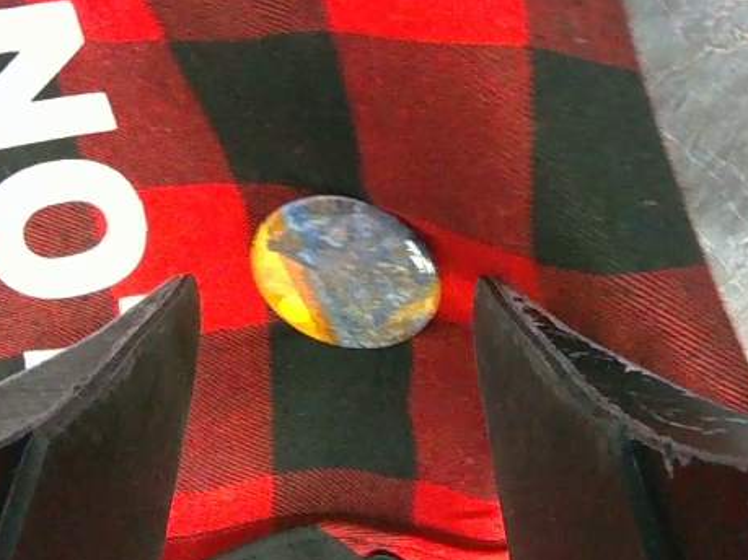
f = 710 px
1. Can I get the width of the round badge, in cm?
Roughly 4.3 cm.
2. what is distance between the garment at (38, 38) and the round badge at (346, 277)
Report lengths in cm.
8.7 cm
